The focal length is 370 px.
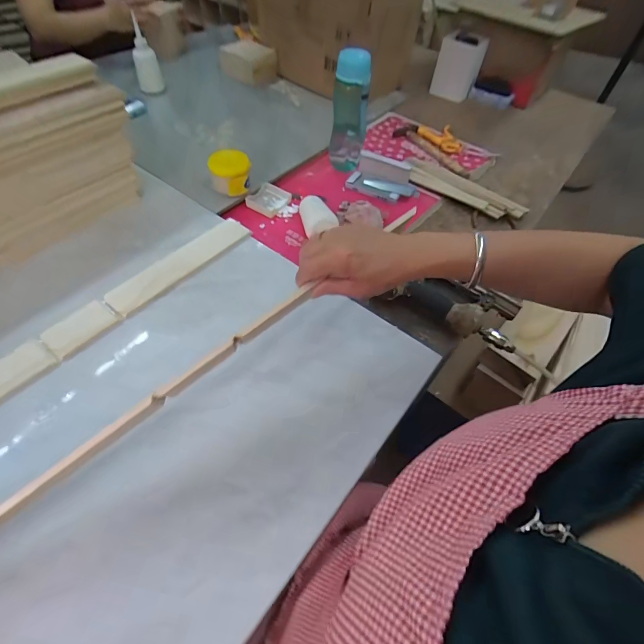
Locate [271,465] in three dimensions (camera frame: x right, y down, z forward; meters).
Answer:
(-0.063, 0.179, 0.456)

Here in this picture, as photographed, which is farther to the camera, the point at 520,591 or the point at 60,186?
the point at 60,186

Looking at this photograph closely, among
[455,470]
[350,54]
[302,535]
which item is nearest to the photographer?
[455,470]

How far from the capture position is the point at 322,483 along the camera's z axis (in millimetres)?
447

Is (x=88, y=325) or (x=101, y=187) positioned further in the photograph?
(x=101, y=187)

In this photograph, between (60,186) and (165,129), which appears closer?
(60,186)

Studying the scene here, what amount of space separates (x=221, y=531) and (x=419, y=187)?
0.773m

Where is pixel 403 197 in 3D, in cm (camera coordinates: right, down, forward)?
(18.3, -28.2, 82.7)

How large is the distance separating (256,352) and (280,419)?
104 mm

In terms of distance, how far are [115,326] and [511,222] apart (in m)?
0.793

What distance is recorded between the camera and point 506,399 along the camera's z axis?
2.406 ft

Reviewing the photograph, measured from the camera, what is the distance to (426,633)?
0.158 metres

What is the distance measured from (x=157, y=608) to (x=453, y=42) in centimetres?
140.2

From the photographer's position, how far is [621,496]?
0.159 m

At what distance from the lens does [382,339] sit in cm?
57.0

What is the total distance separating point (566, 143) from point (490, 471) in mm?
1193

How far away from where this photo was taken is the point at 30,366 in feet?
1.647

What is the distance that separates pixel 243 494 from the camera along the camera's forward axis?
43.0 cm

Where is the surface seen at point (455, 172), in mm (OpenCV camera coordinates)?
(330, -368, 904)

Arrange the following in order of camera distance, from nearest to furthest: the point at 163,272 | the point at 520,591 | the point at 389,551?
the point at 520,591 < the point at 389,551 < the point at 163,272

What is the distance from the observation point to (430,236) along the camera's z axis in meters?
0.410

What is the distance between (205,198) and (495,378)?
69.2 centimetres

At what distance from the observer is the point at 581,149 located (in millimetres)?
1038
